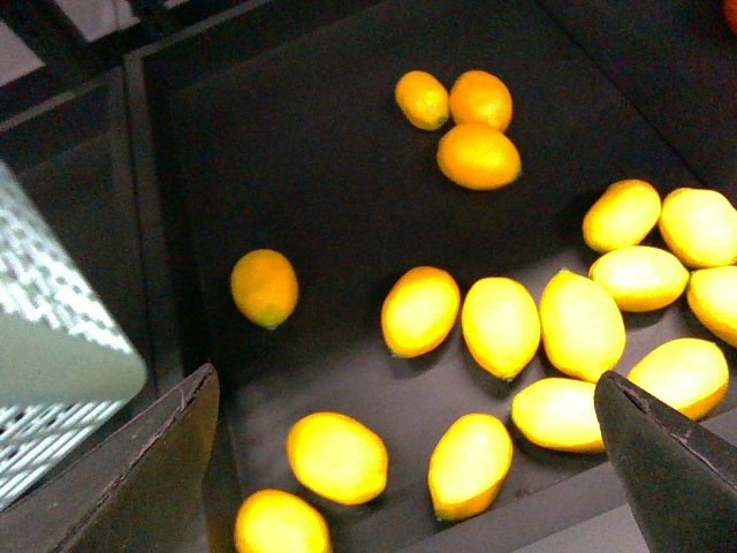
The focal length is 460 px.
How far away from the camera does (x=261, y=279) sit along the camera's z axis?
0.45 meters

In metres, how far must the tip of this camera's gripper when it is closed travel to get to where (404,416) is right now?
0.31

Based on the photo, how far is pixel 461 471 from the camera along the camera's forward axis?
0.33m

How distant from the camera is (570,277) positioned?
1.239 ft

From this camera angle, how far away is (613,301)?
363mm

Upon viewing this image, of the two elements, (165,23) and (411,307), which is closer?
(411,307)

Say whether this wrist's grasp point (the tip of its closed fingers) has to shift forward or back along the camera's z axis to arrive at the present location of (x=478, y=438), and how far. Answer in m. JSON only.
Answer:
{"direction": "forward", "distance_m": 0.236}

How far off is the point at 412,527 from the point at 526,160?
1.243 ft

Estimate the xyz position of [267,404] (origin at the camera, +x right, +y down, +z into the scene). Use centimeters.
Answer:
(-9.4, 11.5, 42.7)

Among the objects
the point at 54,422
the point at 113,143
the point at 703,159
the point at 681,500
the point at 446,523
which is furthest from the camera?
the point at 113,143

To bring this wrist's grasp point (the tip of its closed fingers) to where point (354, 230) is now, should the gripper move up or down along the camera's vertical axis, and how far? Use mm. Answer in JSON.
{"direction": "up", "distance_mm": 79}

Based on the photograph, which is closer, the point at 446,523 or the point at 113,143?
the point at 446,523

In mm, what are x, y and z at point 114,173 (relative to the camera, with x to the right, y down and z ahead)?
(-321, -137, 575)

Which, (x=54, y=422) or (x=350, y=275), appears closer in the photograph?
(x=54, y=422)

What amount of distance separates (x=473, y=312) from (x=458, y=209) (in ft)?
0.49

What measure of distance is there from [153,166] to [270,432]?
0.36 meters

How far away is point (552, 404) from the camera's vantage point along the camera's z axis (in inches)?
13.30

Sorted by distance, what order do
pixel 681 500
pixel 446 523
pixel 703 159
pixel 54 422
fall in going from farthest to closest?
pixel 703 159, pixel 446 523, pixel 54 422, pixel 681 500

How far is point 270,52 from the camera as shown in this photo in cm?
70.0

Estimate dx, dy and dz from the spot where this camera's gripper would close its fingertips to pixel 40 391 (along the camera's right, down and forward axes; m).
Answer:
(-0.166, 0.030, 0.118)

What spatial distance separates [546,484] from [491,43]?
539 millimetres

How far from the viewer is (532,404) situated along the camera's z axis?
0.34 metres

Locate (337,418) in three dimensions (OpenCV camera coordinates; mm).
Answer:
(-25, 110, 369)

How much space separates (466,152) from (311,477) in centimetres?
33.7

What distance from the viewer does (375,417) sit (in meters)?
0.40

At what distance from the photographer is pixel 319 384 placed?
42.7 cm

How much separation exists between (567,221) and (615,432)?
39.5 centimetres
